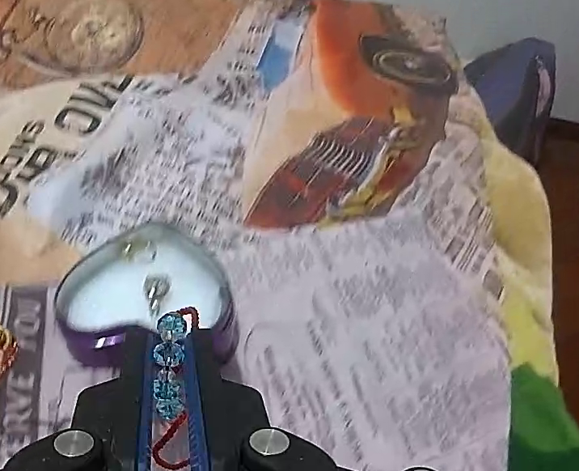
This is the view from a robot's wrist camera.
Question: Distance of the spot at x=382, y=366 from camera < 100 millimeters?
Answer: No.

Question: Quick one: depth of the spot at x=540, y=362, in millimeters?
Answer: 302 millimeters.

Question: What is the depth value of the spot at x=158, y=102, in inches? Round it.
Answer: 16 inches.

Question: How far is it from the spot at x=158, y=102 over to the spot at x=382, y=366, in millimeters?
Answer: 279 millimeters.

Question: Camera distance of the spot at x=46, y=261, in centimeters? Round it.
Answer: 31 centimeters.

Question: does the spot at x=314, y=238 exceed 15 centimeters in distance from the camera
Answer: Yes.

